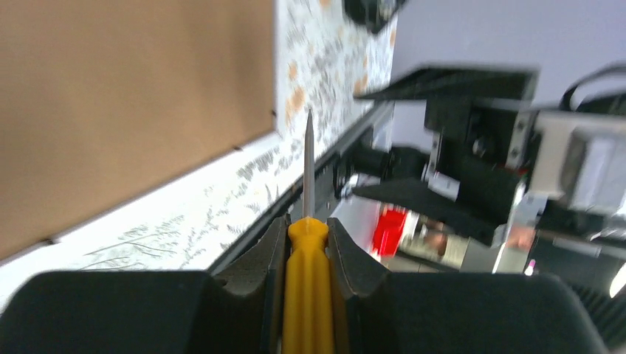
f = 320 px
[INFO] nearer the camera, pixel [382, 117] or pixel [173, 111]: pixel [173, 111]
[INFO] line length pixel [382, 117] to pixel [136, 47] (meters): 0.679
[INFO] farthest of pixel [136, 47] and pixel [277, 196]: pixel [277, 196]
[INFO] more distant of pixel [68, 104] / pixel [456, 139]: pixel [456, 139]
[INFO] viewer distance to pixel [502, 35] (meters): 0.692
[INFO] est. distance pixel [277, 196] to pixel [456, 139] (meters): 0.233
